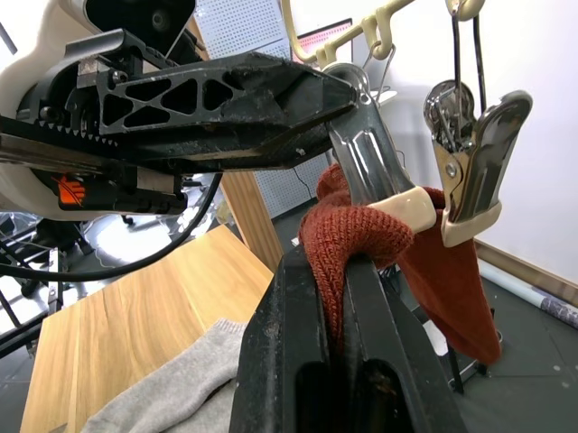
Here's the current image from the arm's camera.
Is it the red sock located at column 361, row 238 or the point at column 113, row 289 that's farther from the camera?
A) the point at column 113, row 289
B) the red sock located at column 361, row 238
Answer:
A) the point at column 113, row 289
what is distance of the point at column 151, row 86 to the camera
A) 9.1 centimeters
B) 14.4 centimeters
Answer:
A) 9.1 centimeters
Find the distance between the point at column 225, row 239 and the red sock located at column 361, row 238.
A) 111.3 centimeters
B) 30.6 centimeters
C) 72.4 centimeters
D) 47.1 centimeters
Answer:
D) 47.1 centimeters
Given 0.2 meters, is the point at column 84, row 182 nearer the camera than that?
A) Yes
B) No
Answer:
A) Yes
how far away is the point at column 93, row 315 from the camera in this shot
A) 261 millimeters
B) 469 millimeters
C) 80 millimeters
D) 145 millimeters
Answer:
B) 469 millimeters
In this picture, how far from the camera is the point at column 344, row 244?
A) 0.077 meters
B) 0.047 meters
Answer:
A) 0.077 meters
